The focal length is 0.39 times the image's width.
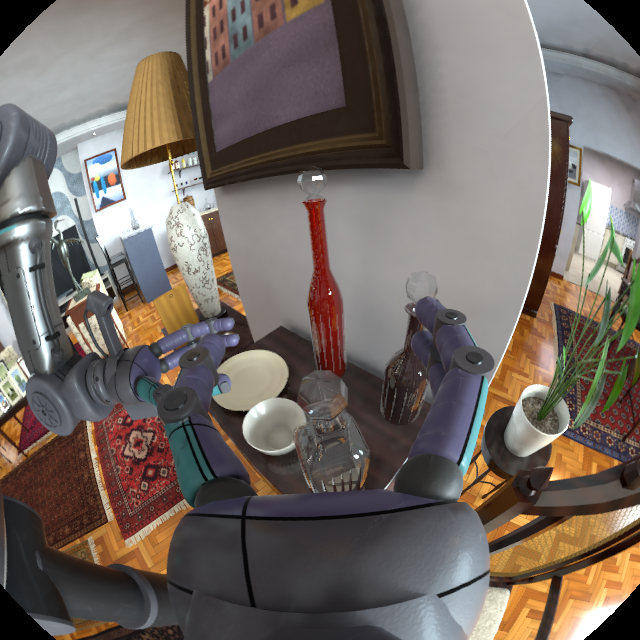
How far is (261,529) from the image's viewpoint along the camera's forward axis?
2.4 cm

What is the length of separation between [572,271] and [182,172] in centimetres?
745.8

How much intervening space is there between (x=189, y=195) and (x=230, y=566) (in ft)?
17.22

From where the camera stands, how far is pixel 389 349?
524mm

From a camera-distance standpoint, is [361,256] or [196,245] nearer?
[361,256]

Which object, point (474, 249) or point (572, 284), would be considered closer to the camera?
point (474, 249)

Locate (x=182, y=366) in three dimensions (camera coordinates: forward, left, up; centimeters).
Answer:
(7.5, 4.7, -1.6)

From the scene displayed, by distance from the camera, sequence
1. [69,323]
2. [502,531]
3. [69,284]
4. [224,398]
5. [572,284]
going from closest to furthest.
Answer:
[224,398] < [502,531] < [69,323] < [572,284] < [69,284]

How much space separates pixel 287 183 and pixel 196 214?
75.7cm

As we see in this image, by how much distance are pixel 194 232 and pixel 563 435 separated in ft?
8.14

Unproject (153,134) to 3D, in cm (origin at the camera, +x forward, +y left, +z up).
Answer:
(61.8, 63.9, 71.2)

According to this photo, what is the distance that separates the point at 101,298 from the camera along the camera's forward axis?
12.6cm

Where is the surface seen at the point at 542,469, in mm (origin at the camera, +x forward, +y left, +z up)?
(107, -163, -110)

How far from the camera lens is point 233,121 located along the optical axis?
0.45 metres

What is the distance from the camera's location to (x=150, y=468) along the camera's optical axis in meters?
1.14

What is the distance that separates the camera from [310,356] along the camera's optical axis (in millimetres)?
650

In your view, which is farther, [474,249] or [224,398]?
[224,398]

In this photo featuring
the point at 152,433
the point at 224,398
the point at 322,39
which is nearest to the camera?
the point at 322,39

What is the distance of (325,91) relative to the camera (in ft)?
0.92

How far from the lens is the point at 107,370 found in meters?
0.13

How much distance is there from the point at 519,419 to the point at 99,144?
5.61 metres

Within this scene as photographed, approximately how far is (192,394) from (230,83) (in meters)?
0.69

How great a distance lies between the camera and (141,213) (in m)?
3.39
